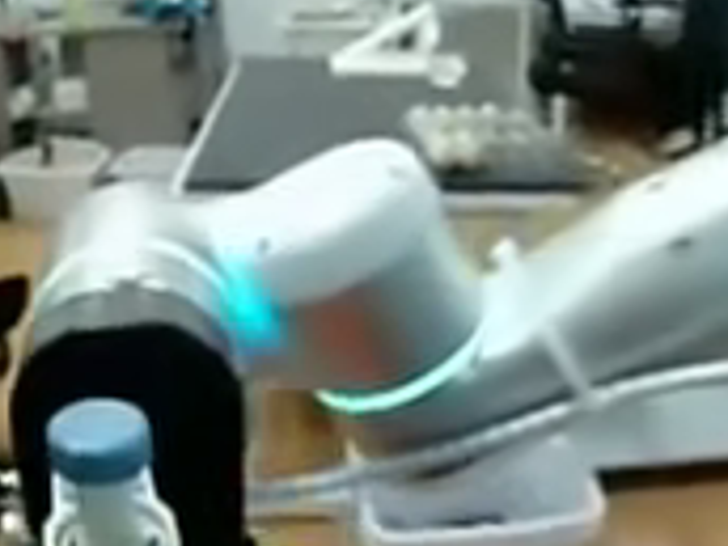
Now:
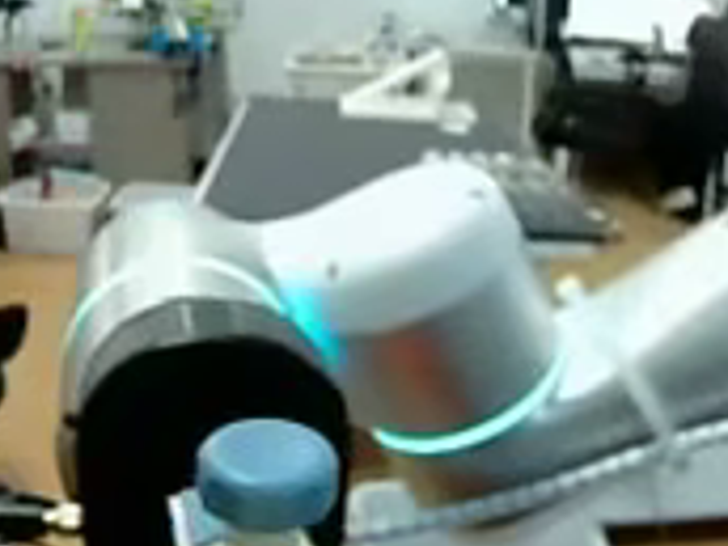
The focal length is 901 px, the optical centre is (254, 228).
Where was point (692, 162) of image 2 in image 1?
[688, 105]
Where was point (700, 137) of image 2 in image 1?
[696, 79]
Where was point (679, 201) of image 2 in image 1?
[677, 142]
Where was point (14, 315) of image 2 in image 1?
[16, 285]
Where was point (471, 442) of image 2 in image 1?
[401, 400]
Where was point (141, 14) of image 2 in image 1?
out of view
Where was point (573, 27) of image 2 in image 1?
out of view
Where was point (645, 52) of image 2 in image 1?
out of view
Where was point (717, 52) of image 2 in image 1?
out of view
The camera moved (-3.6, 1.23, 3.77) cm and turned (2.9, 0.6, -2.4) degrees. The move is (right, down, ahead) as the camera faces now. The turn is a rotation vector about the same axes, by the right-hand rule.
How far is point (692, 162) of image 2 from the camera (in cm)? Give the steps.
Match in image 1: (688, 105)
Lens distortion: too large to triangulate
Depth ≈ 412.8 cm
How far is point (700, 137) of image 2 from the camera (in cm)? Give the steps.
Match in image 1: (696, 79)
Lens distortion: too large to triangulate
Depth ≈ 398.1 cm
